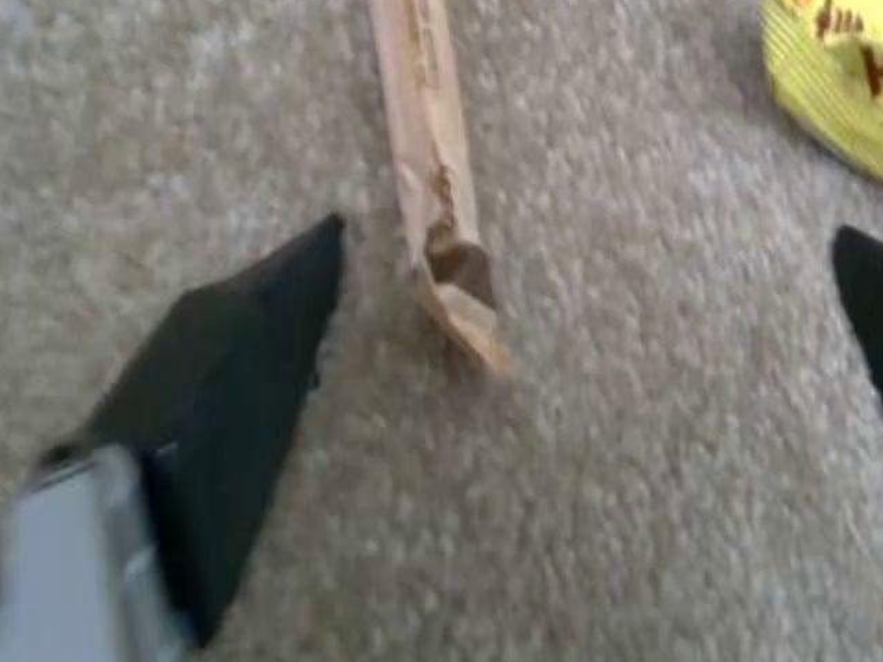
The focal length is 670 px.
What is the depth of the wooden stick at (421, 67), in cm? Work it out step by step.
Real size ≈ 1.7 cm
Opposite edges: (380, 75), (455, 62)
Apparent size = √((455 − 380)² + (75 − 62)²) = 76 px
Depth = focal length × real size ÷ apparent size = 670 × 1.7 ÷ 76 = 15.0 cm
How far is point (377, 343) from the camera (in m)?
0.129
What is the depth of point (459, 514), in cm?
12.3
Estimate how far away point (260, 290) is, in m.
0.097
